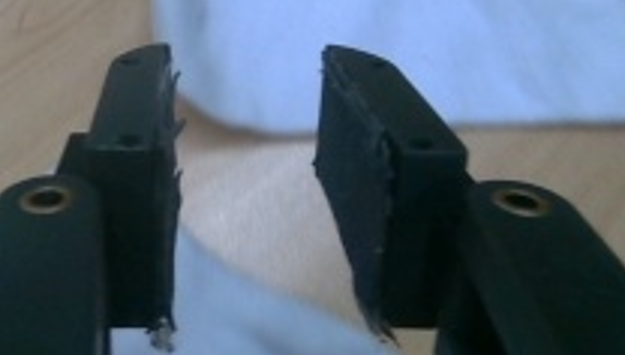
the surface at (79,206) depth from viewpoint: 7.2 centimetres
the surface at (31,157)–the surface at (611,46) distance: 16.4 centimetres
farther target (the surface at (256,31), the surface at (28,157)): The surface at (256,31)
